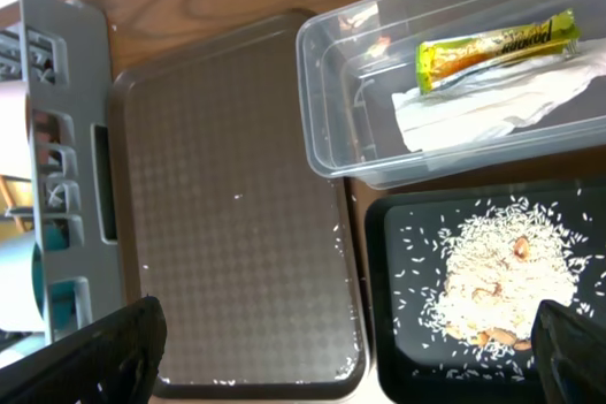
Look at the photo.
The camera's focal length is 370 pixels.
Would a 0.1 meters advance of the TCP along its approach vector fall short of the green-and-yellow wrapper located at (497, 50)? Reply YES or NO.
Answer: YES
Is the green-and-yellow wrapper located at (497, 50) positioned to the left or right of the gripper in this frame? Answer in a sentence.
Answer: Pretty sure it's right.
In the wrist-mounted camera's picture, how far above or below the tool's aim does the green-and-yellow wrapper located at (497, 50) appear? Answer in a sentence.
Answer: Move 0.052 meters up.
